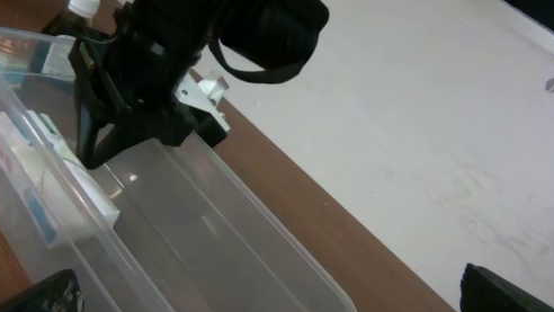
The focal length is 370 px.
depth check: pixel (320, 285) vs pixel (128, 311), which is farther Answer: pixel (320, 285)
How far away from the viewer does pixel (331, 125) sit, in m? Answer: It's 0.645 m away.
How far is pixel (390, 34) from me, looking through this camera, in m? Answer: About 0.587 m from the camera.
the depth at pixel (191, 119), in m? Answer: I'd say 0.275 m.
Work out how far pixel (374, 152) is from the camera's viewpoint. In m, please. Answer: Close to 0.621 m.
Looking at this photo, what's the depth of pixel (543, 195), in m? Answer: 0.539 m, roughly.
